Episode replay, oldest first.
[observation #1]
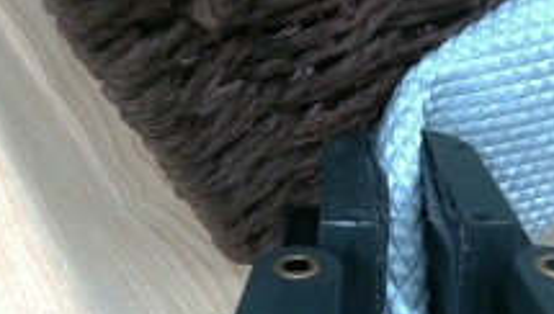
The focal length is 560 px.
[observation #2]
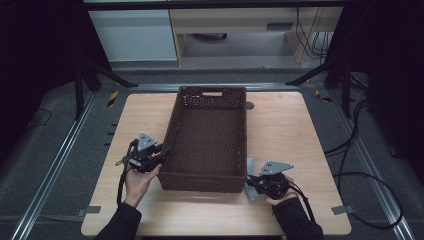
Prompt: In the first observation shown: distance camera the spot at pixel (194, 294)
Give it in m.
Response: 0.141 m.

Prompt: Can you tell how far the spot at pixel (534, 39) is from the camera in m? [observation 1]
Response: 0.099 m.

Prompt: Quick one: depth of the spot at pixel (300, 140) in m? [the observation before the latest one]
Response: 0.101 m.

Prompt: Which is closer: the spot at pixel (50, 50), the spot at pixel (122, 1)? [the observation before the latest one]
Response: The spot at pixel (122, 1).

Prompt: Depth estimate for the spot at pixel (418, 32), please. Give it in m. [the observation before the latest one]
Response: 0.106 m.

